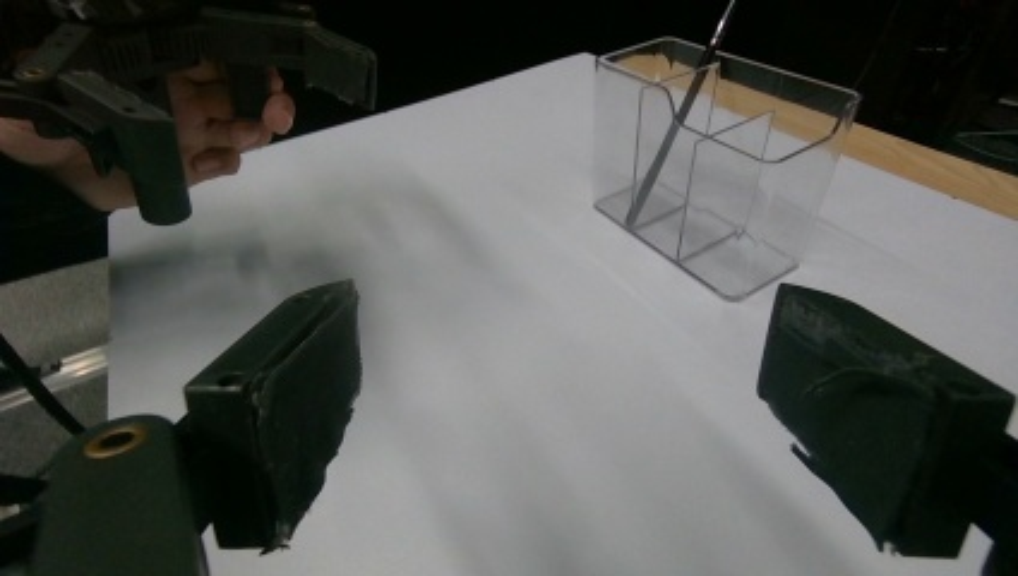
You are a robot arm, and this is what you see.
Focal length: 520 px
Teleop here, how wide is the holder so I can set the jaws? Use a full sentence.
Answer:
The real-world width of the holder is close to 13.1 centimeters.
